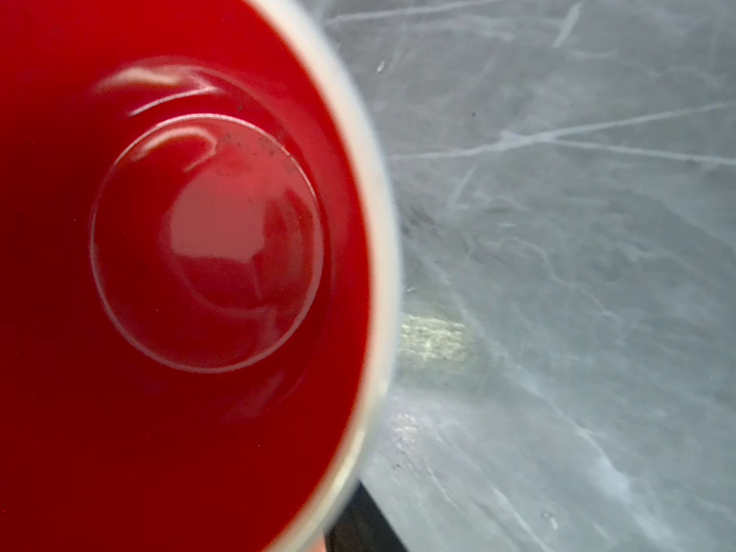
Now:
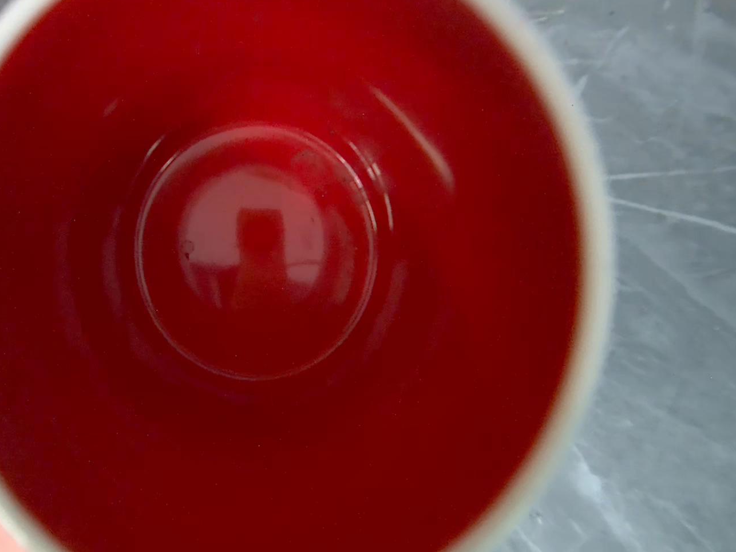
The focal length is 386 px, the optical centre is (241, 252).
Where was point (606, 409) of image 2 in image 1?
[631, 397]
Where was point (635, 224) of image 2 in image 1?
[656, 176]
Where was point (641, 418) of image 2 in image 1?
[678, 407]
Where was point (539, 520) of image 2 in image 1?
[553, 521]
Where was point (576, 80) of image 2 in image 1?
[565, 10]
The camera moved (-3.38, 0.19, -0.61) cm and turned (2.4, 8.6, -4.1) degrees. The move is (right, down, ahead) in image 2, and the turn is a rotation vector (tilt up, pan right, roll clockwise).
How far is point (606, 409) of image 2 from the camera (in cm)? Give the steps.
Match in image 1: (631, 397)
Lens distortion: small, but non-square pixels can throw off triangulation
Depth by eye ≈ 13.6 cm
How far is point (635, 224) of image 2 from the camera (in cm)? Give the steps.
Match in image 1: (656, 176)
Lens distortion: small
Without the rotation = (656, 176) rotated by (-2.4, -8.6, 4.1) degrees = (549, 225)
Disparity in x = 549 − 635 = -86 px
Pixels from centre = 549 − 241 = 308 px
Depth = (focal length × move right − pixels from centre × move ahead) ÷ disparity = (386 × (-3.38) − 308 × (-0.61)) ÷ (-86) = (-1304.68 − (-187.88)) ÷ (-86) = -1116.8 ÷ (-86) = 13.0 cm
